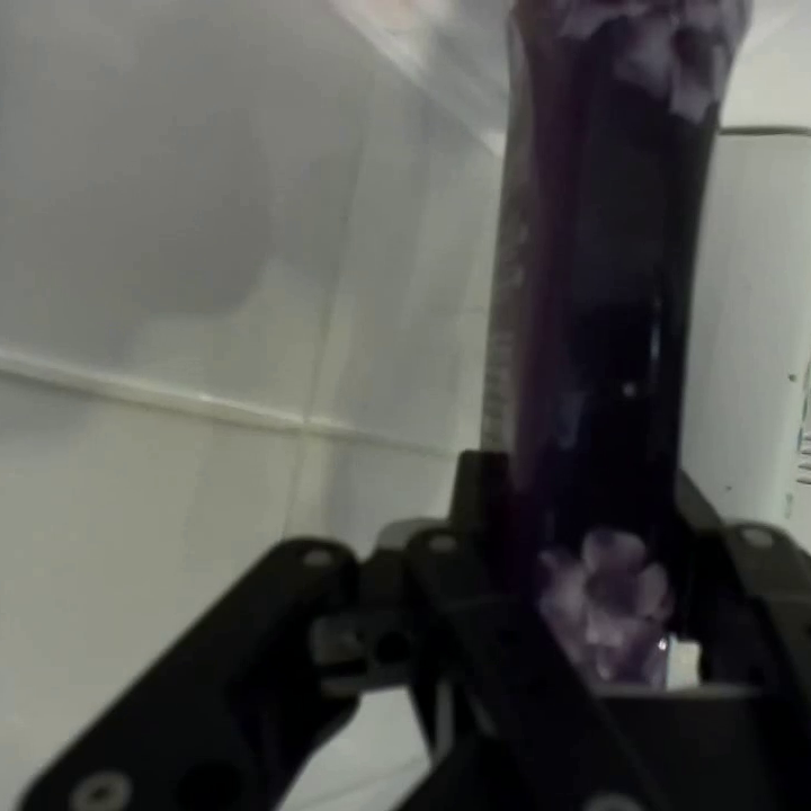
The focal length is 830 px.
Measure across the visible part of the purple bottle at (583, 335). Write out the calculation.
Real span: about 3.3 cm
Edge pixels: (490, 329), (685, 342)
Span in pixels = sqrt((685 - 490)^2 + (342 - 329)^2) = 195 px
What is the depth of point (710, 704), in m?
0.094
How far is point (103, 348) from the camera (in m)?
0.176
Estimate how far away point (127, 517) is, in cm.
18.7
